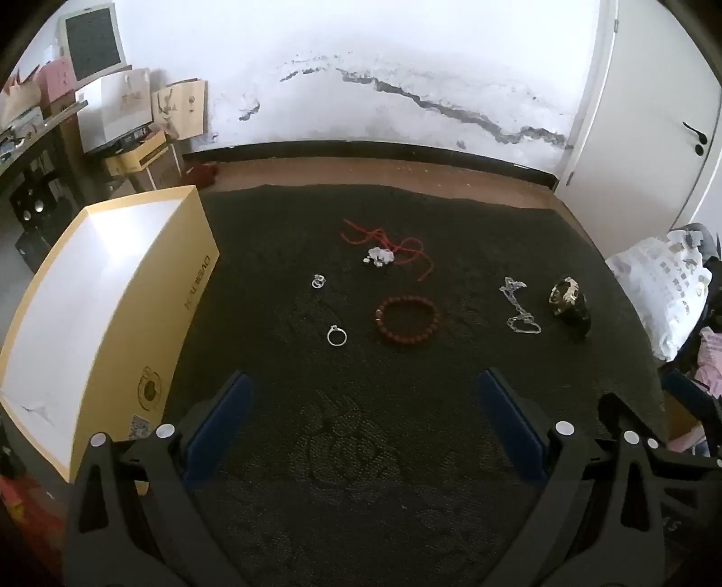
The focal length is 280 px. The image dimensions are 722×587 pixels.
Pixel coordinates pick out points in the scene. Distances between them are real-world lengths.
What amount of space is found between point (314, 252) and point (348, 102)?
131.4 centimetres

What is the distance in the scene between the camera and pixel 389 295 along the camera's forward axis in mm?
309

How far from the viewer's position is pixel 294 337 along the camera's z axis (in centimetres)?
26.9

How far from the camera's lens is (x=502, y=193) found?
138.1 cm

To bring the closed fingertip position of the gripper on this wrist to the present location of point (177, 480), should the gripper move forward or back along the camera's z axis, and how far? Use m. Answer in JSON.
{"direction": "back", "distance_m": 0.086}

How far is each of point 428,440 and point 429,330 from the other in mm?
111

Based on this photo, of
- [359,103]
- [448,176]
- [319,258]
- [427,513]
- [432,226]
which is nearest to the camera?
[427,513]

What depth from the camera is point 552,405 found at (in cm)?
22.7

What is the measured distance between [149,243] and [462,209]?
493mm

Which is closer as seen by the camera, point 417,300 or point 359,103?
point 417,300

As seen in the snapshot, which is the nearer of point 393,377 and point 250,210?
point 393,377

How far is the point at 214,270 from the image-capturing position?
31.8 cm

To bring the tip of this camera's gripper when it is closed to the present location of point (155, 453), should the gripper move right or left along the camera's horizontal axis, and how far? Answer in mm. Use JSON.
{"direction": "left", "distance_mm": 57}

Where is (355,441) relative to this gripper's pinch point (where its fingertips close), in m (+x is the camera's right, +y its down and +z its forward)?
(-0.005, 0.091, 0.080)

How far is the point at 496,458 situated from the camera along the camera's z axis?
19.8 centimetres

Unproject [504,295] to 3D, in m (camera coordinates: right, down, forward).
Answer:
(0.181, 0.003, 0.318)

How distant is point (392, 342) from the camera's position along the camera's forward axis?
0.272 meters

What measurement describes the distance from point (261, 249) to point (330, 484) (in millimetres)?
286

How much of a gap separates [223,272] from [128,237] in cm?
18.1

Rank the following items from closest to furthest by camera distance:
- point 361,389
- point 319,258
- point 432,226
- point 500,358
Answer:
point 361,389 < point 500,358 < point 319,258 < point 432,226

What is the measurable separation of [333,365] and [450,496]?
0.537 feet

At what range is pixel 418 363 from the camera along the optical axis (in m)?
0.259

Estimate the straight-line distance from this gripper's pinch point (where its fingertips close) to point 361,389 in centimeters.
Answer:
12.2

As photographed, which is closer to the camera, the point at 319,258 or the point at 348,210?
the point at 319,258

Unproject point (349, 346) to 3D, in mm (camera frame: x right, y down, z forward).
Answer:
(-12, 52, 268)

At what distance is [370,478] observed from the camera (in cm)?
19.0

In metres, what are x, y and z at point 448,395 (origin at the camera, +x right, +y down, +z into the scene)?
(0.081, 0.096, 0.238)
